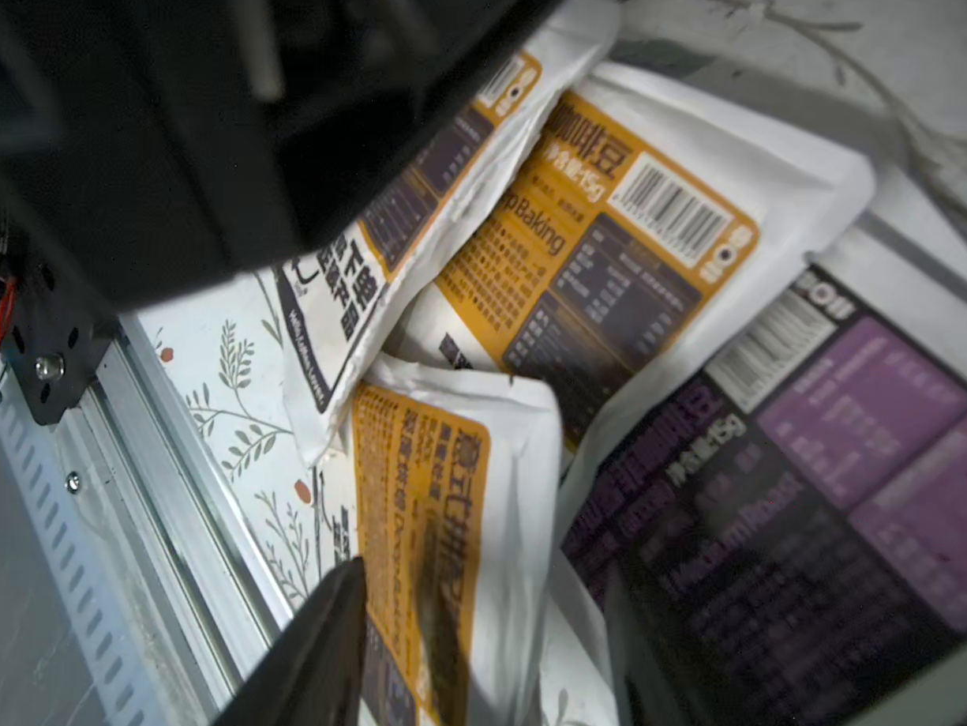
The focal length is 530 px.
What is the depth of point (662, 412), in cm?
11.1
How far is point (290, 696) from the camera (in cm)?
6.3
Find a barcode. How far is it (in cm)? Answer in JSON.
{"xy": [681, 217], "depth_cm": 10.3}
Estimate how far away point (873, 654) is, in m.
0.087
